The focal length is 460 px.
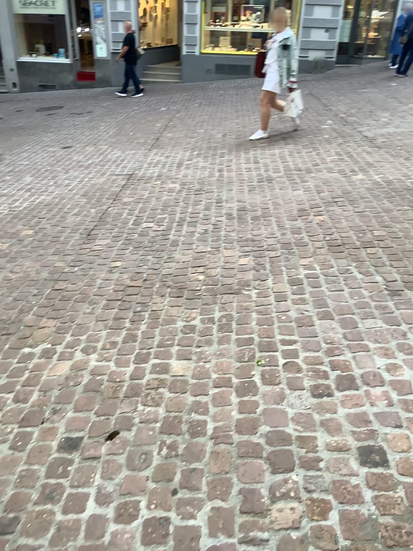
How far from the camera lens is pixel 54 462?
1782mm

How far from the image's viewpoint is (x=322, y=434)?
5.79 ft

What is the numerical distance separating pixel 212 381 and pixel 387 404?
752mm

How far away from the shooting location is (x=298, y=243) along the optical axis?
11.0 ft

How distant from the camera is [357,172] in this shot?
4.76 m

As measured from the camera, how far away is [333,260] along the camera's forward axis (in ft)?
10.0

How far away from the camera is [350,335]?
2307 millimetres

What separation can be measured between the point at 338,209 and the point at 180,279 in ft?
5.46

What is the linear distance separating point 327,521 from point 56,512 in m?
0.92

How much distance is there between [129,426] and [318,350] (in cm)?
96

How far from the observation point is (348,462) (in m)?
1.64

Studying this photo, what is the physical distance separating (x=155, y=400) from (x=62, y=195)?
3440mm

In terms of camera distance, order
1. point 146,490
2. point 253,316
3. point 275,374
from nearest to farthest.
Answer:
point 146,490, point 275,374, point 253,316

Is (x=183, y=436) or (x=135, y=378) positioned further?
(x=135, y=378)

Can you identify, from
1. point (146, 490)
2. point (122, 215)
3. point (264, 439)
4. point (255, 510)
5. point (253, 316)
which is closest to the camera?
point (255, 510)

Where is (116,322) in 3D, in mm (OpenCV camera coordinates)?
(-517, 308, 2645)

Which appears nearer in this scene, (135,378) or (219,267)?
(135,378)

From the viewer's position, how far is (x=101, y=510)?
1.59m

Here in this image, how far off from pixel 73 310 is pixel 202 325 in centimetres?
84

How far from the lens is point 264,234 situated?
355 cm

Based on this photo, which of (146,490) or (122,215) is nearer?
(146,490)

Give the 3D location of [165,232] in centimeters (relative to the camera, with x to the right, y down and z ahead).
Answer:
(-33, -31, 379)

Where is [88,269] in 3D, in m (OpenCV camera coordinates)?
(-0.85, 0.00, 3.31)
